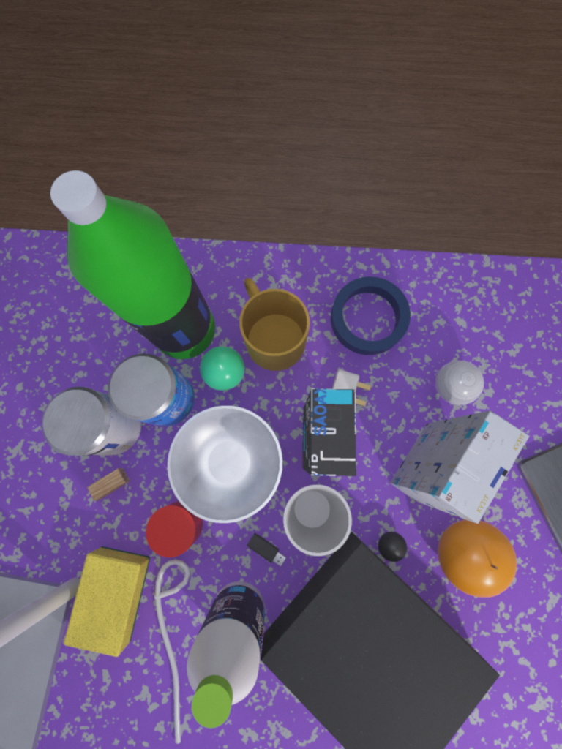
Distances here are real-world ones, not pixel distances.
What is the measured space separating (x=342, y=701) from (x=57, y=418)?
421 millimetres

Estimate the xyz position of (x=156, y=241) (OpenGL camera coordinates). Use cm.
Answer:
(-10.0, 10.7, -34.1)

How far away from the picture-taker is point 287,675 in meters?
0.444

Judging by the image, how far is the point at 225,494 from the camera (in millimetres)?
537

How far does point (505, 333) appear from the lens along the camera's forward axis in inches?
22.82

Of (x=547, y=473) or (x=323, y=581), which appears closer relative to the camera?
(x=323, y=581)

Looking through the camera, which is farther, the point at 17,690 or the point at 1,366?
the point at 1,366

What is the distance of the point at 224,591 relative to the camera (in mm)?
498

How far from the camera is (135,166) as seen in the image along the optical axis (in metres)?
1.567

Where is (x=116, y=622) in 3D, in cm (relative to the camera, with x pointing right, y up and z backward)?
(-18.6, -28.1, -48.0)

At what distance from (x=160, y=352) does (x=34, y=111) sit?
1.617 m

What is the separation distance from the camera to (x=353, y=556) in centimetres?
46.5

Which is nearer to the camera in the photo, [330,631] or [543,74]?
[330,631]

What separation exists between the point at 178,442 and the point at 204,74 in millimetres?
1678

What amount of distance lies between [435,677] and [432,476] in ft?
0.719

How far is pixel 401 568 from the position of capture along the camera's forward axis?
52.6cm

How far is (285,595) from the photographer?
521mm

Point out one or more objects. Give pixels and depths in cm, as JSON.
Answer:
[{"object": "cylinder", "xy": [173, 530], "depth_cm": 49.2}, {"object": "can", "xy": [150, 390], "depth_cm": 45.7}]
